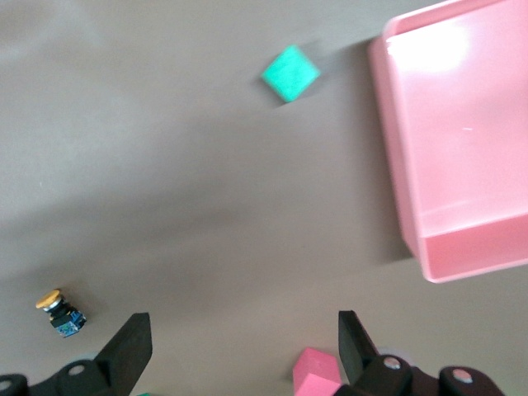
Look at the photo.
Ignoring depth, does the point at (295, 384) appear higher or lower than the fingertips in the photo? Lower.
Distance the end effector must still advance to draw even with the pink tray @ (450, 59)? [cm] 27.2 centimetres.
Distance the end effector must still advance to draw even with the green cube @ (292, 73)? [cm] 23.9 centimetres.
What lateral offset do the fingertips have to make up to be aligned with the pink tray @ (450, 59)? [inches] Right: 10.0 inches.
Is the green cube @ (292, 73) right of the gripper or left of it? Right.
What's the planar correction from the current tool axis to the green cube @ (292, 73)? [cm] Right: 4.5 centimetres, up: 18.3 centimetres.
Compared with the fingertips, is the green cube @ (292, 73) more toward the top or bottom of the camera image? Top.
